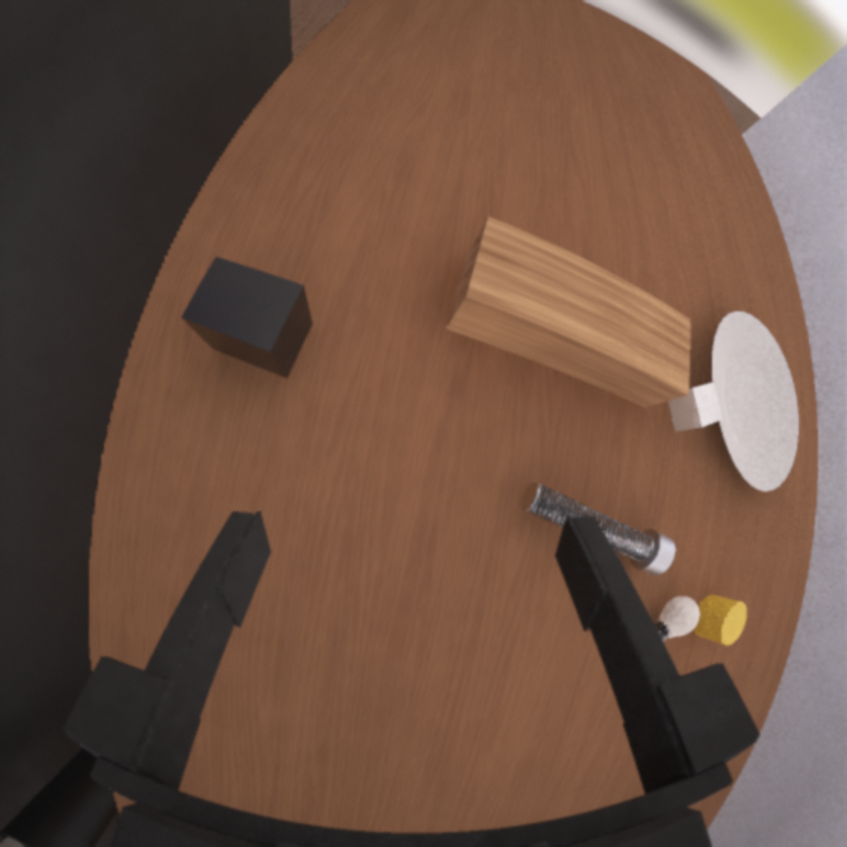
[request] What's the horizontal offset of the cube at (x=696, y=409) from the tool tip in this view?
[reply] Right 17.3 cm.
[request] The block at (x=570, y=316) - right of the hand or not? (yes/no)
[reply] Yes.
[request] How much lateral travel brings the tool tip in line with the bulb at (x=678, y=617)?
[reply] Right 15.9 cm.
